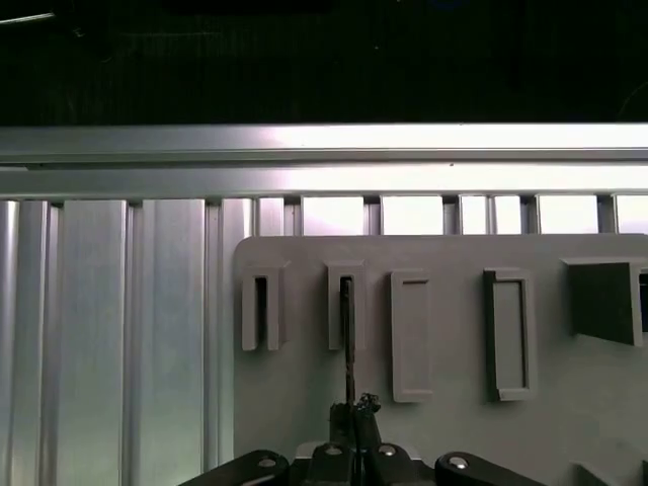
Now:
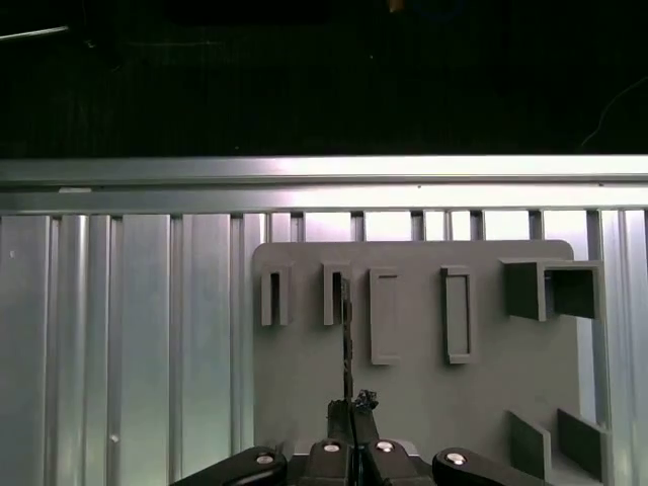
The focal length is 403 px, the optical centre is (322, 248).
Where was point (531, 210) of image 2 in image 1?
[600, 194]
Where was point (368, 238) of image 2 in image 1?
[385, 231]
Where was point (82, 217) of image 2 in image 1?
[11, 203]
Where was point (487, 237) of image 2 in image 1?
[543, 230]
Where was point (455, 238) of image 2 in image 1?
[500, 231]
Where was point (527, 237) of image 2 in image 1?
[595, 230]
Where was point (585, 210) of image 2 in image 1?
out of view
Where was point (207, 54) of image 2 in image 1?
[203, 45]
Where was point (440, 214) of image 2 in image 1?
[481, 199]
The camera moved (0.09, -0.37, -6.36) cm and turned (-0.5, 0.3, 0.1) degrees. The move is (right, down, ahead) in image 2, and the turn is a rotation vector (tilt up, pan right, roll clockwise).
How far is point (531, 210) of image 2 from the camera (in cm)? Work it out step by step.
Same point in image 1: (600, 194)
Lens distortion: small
Without the rotation = (600, 194) rotated by (0.5, -0.3, -0.1) degrees = (597, 190)
Shift in x = 597 - 531 = 66 px
Pixels from centre = 597 - 322 = 275 px
Depth = (focal length · move right - pixels from centre · move ahead) / shift = (403 · 0.09 - 275 · (-6.36)) / 66 = (36.27 - (-1749)) / 66 = 1785.27 / 66 = 27.0 cm
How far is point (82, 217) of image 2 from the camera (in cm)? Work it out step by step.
Same point in image 1: (11, 203)
Lens distortion: small
Without the rotation = (11, 203) rotated by (0.5, -0.3, -0.1) degrees = (7, 200)
Shift in x = 7 - 82 = -75 px
Pixels from centre = 7 - 322 = -315 px
Depth = (focal length · move right - pixels from centre · move ahead) / shift = (403 · 0.09 - (-315) · (-6.36)) / (-75) = (36.27 - 2003.4) / (-75) = -1967.13 / (-75) = 26.2 cm
